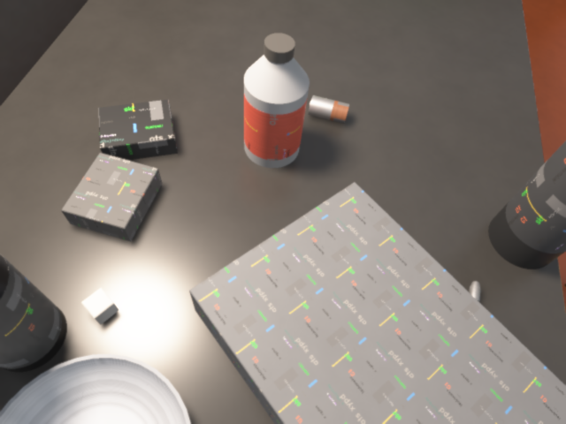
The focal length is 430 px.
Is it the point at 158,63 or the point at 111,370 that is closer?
the point at 111,370

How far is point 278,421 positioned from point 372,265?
160 mm

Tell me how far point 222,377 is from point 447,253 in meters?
0.276

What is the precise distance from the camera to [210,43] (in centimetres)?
64.6

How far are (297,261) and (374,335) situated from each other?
3.70 inches

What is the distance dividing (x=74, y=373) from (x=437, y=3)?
2.523ft

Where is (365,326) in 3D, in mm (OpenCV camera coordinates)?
(72, 100, 375)

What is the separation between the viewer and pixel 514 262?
47.8 centimetres

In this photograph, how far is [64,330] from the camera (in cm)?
40.0

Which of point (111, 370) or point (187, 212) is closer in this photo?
point (111, 370)

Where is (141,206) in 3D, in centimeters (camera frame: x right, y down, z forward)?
(-15.3, -0.6, 46.3)

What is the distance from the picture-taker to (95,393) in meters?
0.372

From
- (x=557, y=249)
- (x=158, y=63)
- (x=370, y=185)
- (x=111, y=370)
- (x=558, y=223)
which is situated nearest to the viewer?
(x=111, y=370)

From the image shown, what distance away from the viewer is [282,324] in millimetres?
370

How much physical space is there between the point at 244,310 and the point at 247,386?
0.250 feet

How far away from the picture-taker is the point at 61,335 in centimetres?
39.5

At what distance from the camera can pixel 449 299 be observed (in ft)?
1.293

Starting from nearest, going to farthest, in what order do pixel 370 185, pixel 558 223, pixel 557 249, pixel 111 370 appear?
pixel 111 370, pixel 558 223, pixel 557 249, pixel 370 185

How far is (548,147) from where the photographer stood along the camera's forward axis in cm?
186.2

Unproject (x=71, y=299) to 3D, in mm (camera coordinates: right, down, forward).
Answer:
(-209, 87, 424)

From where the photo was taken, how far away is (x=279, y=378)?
13.64 inches

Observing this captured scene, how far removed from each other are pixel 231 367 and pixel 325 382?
0.099 m

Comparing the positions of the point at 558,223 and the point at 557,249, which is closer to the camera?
the point at 558,223
